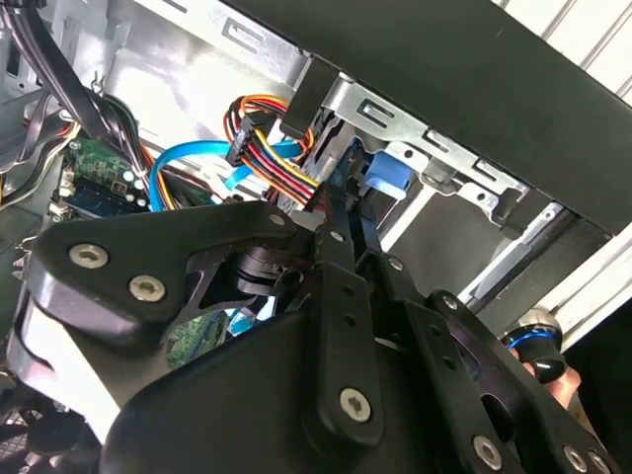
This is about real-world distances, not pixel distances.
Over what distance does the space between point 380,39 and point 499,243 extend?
10.0cm

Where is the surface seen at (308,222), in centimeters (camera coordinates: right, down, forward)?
(-0.2, -0.4, 12.7)

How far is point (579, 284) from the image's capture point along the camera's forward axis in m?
0.39

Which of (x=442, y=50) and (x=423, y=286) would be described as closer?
(x=442, y=50)

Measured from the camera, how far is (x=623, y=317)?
1.741ft

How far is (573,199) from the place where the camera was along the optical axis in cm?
13.8

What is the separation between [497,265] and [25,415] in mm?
394

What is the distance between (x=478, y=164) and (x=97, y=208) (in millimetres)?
266

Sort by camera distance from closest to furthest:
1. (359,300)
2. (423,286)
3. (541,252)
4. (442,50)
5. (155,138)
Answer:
(359,300) < (442,50) < (541,252) < (423,286) < (155,138)

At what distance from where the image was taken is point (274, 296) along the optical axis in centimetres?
11.1

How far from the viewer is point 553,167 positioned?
0.431 feet

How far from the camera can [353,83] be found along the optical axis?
120 millimetres

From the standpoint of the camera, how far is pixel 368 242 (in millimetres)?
134

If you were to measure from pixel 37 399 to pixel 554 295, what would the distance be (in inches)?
19.68

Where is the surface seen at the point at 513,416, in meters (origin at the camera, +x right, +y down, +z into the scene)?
(0.048, 0.044, 0.094)

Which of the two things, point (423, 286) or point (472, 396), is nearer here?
point (472, 396)

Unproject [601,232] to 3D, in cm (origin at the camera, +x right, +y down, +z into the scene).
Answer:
(10.8, -0.1, 14.5)

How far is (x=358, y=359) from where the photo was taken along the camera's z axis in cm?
7.2

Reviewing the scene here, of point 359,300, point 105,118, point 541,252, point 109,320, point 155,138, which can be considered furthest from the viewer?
point 155,138

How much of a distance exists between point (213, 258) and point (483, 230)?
14.6cm

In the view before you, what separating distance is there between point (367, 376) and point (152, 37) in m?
0.28

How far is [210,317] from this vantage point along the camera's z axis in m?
0.38

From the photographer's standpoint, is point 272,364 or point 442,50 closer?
point 272,364
